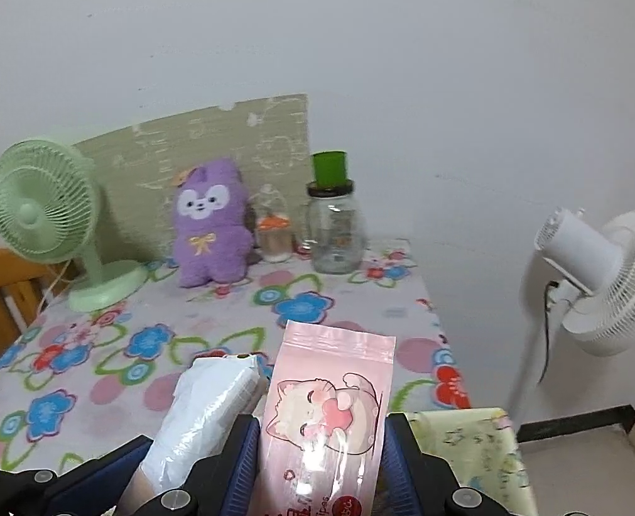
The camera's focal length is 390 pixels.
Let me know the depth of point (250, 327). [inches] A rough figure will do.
19 inches.
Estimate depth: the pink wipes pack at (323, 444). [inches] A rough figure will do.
4 inches.
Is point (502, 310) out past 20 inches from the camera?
Yes.
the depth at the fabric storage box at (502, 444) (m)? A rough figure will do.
0.19 meters.
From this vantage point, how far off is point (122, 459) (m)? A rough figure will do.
0.11 meters.
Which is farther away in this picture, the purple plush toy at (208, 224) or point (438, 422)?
The purple plush toy at (208, 224).
